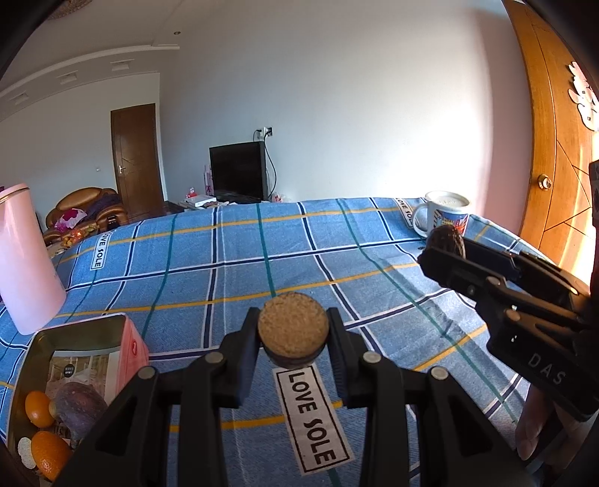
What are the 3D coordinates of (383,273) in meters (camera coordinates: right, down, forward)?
(0.126, 0.023, 0.302)

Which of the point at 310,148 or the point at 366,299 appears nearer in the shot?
the point at 366,299

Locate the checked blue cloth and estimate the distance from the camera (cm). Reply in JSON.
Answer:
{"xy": [231, 285], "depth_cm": 29.0}

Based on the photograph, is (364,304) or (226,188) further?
(226,188)

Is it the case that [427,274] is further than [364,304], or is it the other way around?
[364,304]

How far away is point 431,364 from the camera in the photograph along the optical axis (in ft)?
0.532

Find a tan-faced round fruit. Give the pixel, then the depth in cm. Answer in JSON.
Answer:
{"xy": [293, 328], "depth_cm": 9.9}

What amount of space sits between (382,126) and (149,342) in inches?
49.78

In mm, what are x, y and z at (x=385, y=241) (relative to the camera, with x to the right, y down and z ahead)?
(168, -27, 391)

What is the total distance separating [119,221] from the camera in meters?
2.415

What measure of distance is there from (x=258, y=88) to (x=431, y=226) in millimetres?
1739

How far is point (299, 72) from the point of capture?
1.149m

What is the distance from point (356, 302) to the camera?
25.4cm

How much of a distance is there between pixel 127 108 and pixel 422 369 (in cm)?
471.3

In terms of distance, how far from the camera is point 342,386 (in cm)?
7.2

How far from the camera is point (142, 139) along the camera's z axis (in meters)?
3.053

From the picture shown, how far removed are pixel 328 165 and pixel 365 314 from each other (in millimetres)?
1257

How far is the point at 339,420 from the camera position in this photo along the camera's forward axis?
0.133 m

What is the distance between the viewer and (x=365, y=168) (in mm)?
1162
